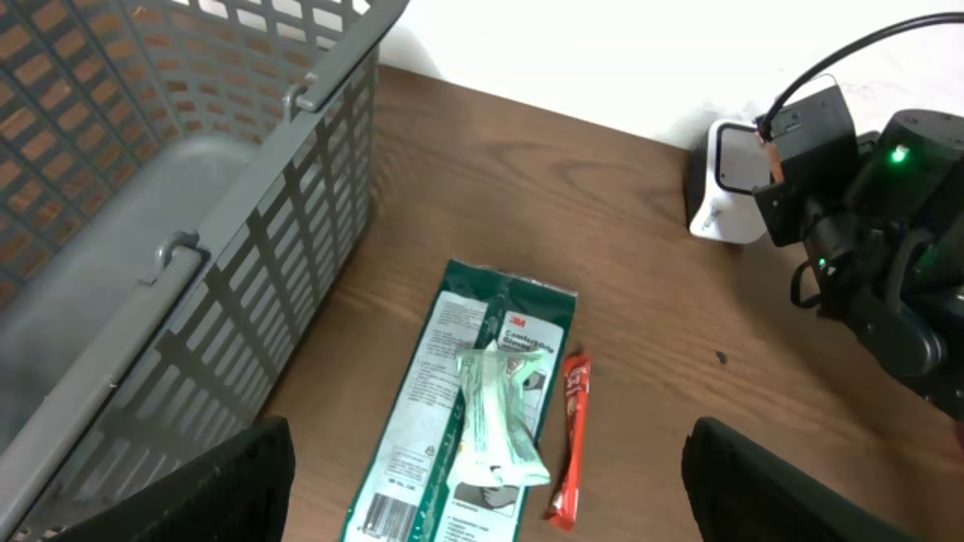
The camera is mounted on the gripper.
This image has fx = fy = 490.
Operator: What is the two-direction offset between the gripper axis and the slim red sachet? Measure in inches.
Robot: 2.6 inches right and 10.9 inches down, roughly.
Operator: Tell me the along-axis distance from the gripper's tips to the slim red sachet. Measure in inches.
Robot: Around 8.1 inches to go.
